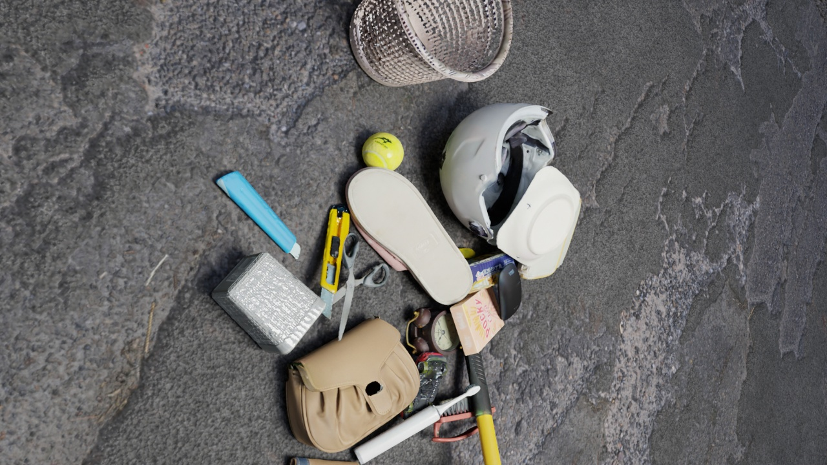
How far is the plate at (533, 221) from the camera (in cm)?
100.6
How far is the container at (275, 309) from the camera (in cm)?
79.9
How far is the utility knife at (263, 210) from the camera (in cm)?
84.1
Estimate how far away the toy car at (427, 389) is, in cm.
95.2
